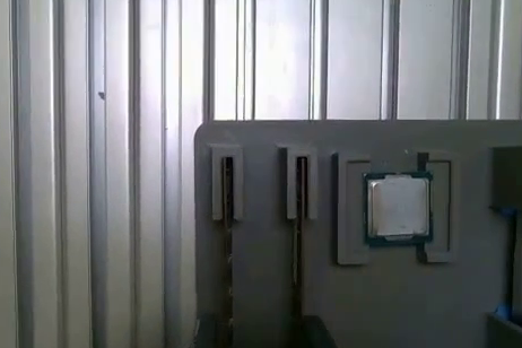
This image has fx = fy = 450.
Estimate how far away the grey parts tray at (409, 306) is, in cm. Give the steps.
Physical span ≈ 17.2 cm
Edge pixels: (197, 258), (511, 258)
Span in pixels = 511 - 197 = 314 px
Distance from the camera = focal length · physical span / span in pixels = 450 · 17.2 / 314 = 24.6 cm
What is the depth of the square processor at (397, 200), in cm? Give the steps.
Physical span ≈ 3.7 cm
Edge pixels: (397, 173), (399, 244)
Span in pixels = √((399 - 397)² + (244 - 173)²) = 71 px
Distance from the camera = focal length · physical span / span in pixels = 450 · 3.7 / 71 = 23.5 cm
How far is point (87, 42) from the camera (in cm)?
23.5
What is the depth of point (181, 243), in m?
0.241
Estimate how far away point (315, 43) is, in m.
0.239
